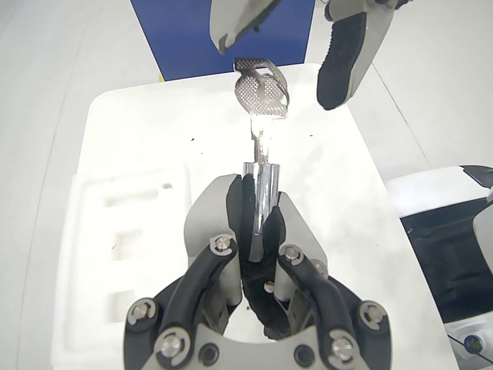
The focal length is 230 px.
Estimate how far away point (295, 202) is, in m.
0.417
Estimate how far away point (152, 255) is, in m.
0.347
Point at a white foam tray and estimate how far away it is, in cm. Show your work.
Position in the image: (121, 250)
Edges: (116, 359), (127, 175)
Size in pixels = √((127 - 116)² + (359 - 175)²) = 184 px
Real size ≈ 28.5 cm
Depth = focal length · real size / size in pixels = 230 · 28.5 / 184 = 35.6 cm
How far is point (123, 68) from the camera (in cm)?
145.2
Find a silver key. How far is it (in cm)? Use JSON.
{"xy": [263, 95], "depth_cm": 11.1}
